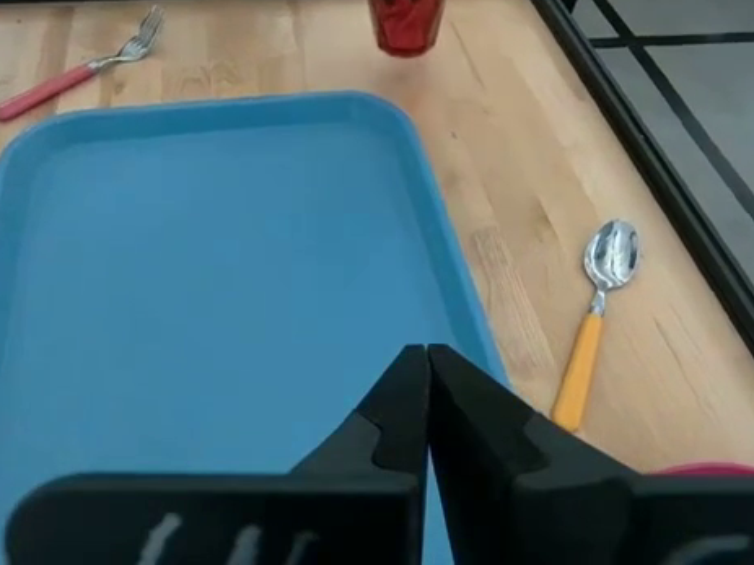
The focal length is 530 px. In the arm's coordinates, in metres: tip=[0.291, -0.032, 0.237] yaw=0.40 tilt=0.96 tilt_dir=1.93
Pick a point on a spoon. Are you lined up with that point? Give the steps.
Spoon: at (609, 256)
Spot straight below the gripper: (367, 537)
Offset right in the picture ~ 0.190 m
Offset up in the picture ~ 0.201 m
Picture right, in the arm's axes = (cos(yaw), sin(yaw)) = (cos(0.40), sin(0.40)) = (0.921, 0.389)
Picture up, in the arm's axes = (-sin(yaw), cos(yaw)) = (-0.389, 0.921)
Move = offset right * picture right + offset up * picture up = 0.190 * (0.921, 0.389) + 0.201 * (-0.389, 0.921) = (0.097, 0.259) m
New position = tip + move = (0.291, -0.032) + (0.097, 0.259) = (0.388, 0.227) m
Distance to move = sqrt(0.097**2 + 0.259**2) = 0.277 m
Lined up (within 0.02 m)? 0.277 >= 0.02, so no
